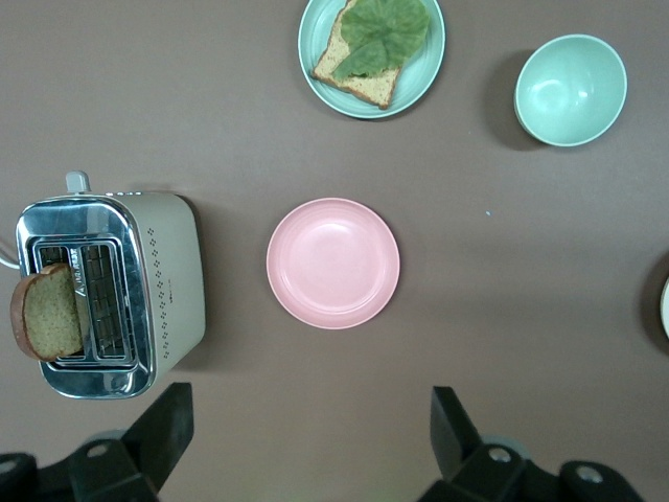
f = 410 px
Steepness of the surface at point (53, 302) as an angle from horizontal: 83 deg
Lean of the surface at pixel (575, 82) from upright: 72 deg
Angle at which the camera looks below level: 80 deg
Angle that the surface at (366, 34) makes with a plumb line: 84 deg
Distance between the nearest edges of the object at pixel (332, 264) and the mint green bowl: 0.226 m
